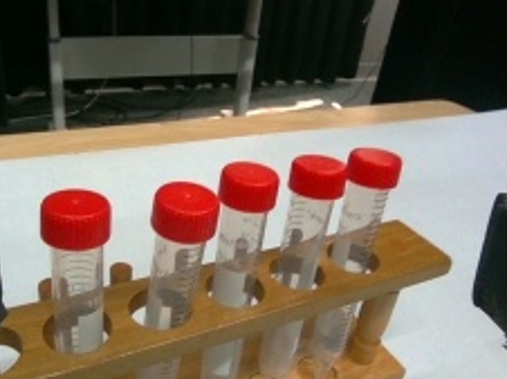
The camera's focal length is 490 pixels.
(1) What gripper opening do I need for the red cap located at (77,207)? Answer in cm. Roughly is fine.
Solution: 2 centimetres
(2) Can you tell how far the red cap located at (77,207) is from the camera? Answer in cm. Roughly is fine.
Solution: 14 centimetres
